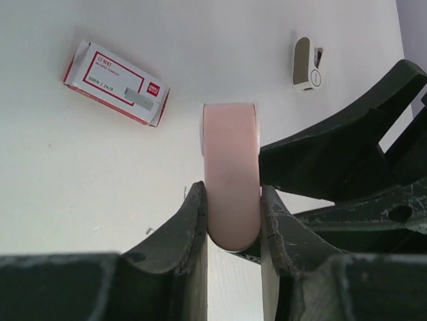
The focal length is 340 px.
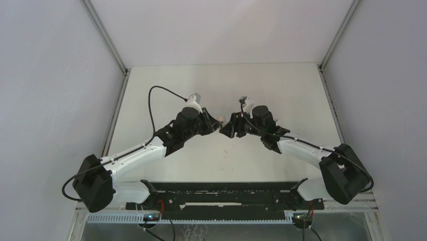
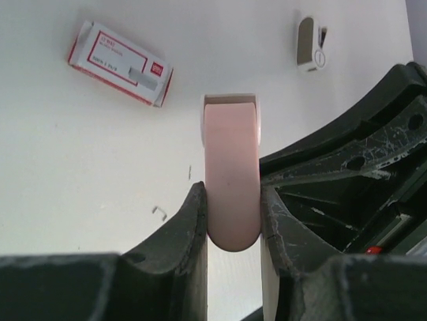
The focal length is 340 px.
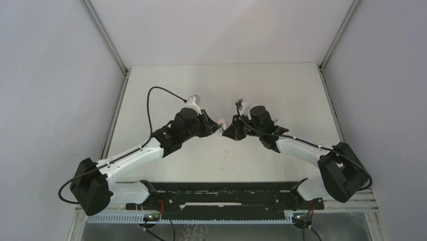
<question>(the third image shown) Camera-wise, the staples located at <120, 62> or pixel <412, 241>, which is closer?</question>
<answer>Pixel <412, 241></answer>
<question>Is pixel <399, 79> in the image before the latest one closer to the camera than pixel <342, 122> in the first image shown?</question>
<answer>Yep</answer>
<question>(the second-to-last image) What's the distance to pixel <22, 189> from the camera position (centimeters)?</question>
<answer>25.2 cm</answer>
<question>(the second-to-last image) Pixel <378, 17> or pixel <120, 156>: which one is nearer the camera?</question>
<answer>Pixel <120, 156></answer>
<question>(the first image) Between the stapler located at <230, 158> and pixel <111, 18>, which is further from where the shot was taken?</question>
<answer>Pixel <111, 18></answer>
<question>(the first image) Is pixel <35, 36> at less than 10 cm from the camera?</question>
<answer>Nope</answer>
